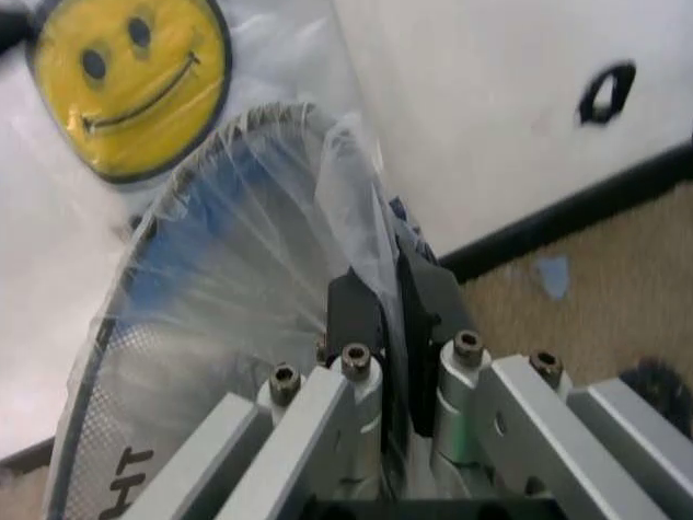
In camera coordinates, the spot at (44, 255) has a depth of 43 centimetres.
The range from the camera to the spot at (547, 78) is 38 centimetres.
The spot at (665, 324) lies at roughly 38 centimetres from the camera.
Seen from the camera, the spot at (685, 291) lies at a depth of 39 centimetres.
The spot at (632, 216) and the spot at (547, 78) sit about 20 centimetres from each other.
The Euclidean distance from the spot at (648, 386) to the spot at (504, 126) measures 25 centimetres.
